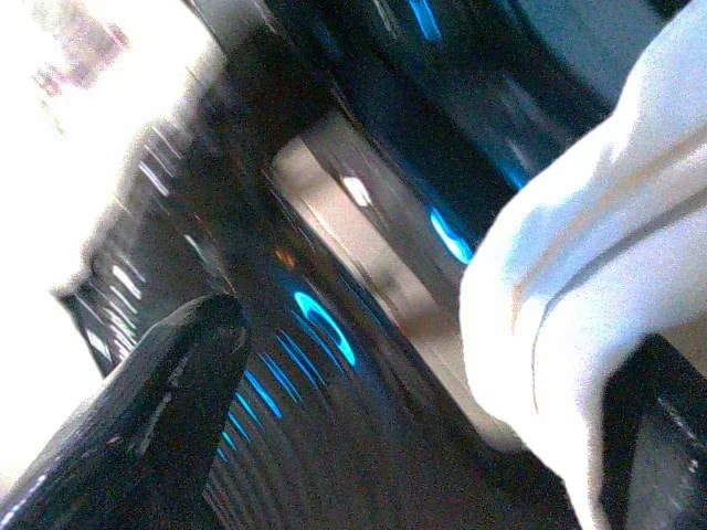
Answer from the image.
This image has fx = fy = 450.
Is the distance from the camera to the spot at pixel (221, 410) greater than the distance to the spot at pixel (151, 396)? Yes.
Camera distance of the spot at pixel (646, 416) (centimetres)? 7 cm.
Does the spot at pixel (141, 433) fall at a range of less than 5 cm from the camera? No.
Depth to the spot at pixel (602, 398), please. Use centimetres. 7 cm.
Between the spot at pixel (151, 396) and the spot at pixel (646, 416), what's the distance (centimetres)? 7 cm.
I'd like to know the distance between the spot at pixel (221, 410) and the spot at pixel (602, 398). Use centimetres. 7 cm.
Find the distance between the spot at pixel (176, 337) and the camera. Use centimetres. 7 cm.
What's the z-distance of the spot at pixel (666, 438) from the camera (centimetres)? 6 cm.
